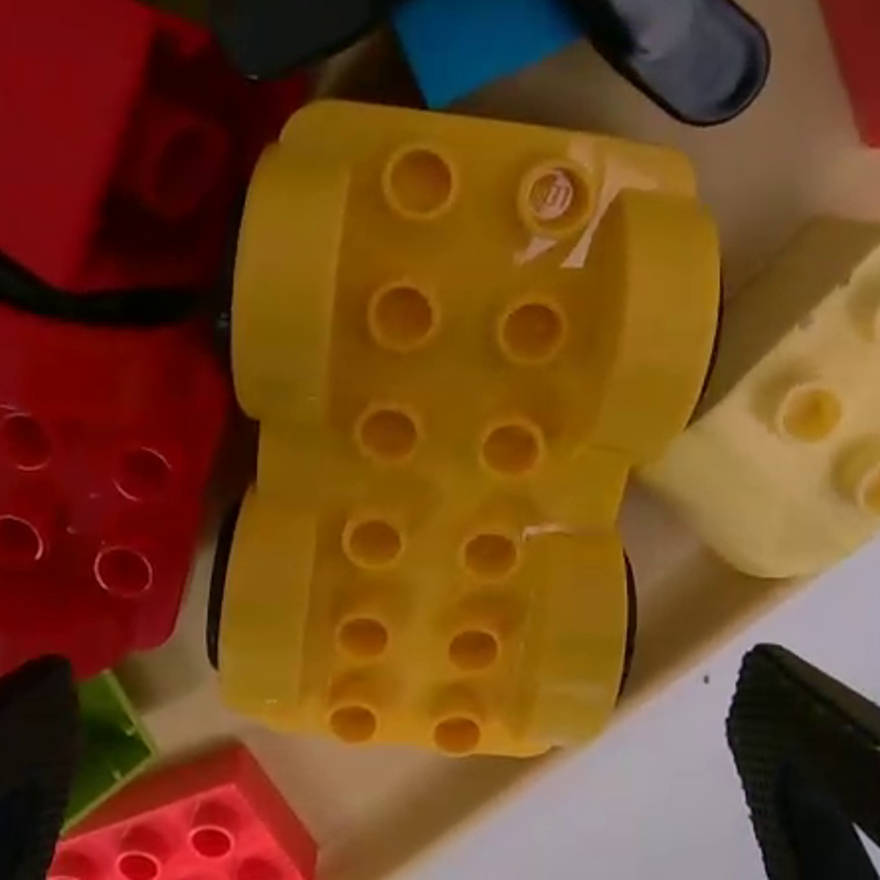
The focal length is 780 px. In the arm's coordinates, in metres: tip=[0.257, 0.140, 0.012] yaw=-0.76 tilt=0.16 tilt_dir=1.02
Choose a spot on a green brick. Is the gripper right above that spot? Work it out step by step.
Green brick: at (105, 744)
Going straight down, the gripper lands at: (412, 614)
Gap right in the image: about -0.055 m
Gap up in the image: about -0.036 m
Image right, in the arm's axes = (cos(yaw), sin(yaw)) = (cos(-0.76), sin(-0.76)) = (0.725, -0.689)
Image up, in the arm's axes = (-sin(yaw), cos(yaw)) = (0.689, 0.725)
Move = gap right * image right + gap up * image up = -0.055 * (0.725, -0.689) + (-0.036) * (0.689, 0.725) = (-0.065, 0.012) m
Goal = tip + move = (0.257, 0.140) + (-0.065, 0.012) = (0.192, 0.152) m
Distance to move = sqrt((-0.065)^2 + 0.012^2) = 0.066 m
Lined up (within 0.02 m)? 0.066 >= 0.02, so no
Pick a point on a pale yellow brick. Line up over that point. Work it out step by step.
Pale yellow brick: at (863, 396)
Going straight down, the gripper lands at: (412, 614)
Gap right in the image: about 0.060 m
Gap up in the image: about 0.033 m
Image right, in the arm's axes = (cos(yaw), sin(yaw)) = (cos(-0.76), sin(-0.76)) = (0.725, -0.689)
Image up, in the arm's axes = (-sin(yaw), cos(yaw)) = (0.689, 0.725)
Move = gap right * image right + gap up * image up = 0.060 * (0.725, -0.689) + 0.033 * (0.689, 0.725) = (0.066, -0.017) m
Goal = tip + move = (0.257, 0.140) + (0.066, -0.017) = (0.323, 0.123) m
Distance to move = sqrt(0.066^2 + (-0.017)^2) = 0.068 m
Lined up already (within 0.02 m)? 0.068 >= 0.02, so no
